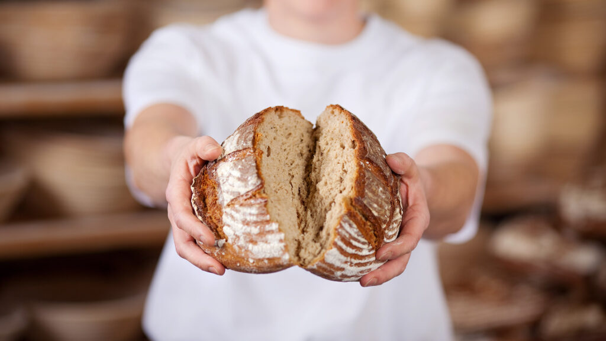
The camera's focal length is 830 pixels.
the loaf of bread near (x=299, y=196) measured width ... 20 centimeters
